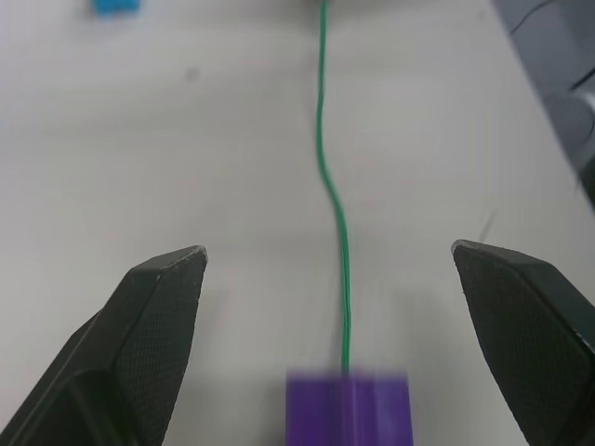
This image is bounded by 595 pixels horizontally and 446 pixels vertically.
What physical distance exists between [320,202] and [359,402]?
8.7 cm

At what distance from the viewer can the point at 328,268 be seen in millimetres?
139

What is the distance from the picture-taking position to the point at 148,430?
0.06 m

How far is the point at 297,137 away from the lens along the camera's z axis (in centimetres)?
17.6

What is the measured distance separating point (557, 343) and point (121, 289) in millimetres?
79

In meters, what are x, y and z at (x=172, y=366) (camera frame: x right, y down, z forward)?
(-0.026, 0.030, 0.076)

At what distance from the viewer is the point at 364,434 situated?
0.271 ft

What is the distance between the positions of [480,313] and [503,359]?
13mm

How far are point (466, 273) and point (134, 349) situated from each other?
0.08 metres

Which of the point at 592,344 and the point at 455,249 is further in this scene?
the point at 455,249

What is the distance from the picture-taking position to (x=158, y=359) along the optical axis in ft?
0.22

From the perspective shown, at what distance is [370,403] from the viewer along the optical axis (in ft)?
0.28

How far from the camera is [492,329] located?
0.08m

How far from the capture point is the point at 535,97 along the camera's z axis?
18.6 centimetres

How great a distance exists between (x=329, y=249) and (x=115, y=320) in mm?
92

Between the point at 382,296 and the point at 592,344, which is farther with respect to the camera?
the point at 382,296

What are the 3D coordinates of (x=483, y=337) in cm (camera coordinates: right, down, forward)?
(4.3, 2.7, 8.3)

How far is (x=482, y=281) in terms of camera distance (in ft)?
0.28

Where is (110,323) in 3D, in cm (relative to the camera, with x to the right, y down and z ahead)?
(-3.2, 1.7, 6.1)

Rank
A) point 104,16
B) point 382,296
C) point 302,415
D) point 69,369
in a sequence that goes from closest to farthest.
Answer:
point 69,369, point 302,415, point 382,296, point 104,16

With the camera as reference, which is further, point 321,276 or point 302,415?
point 321,276

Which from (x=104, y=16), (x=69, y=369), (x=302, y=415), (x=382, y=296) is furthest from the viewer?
(x=104, y=16)

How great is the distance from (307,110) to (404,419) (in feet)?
0.47
